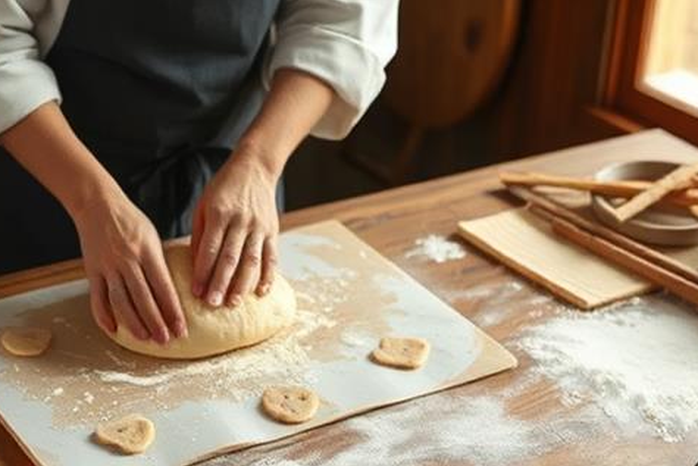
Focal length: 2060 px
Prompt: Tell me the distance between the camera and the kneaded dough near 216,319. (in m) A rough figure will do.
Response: 1.8 m.

